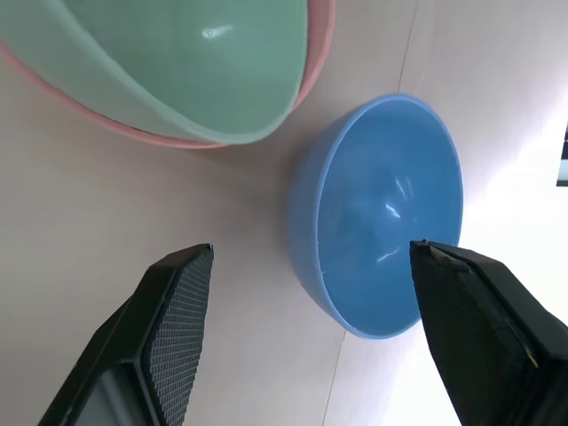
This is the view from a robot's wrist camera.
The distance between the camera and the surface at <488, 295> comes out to 6.7 centimeters.
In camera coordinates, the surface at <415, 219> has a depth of 24.5 centimeters.
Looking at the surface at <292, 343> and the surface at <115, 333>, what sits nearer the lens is the surface at <115, 333>.
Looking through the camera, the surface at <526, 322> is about 5.9 centimeters away.
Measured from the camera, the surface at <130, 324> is 6.3 centimeters away.
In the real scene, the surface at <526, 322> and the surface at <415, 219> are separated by 19.4 centimeters, point to point.
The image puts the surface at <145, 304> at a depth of 6.7 centimeters.
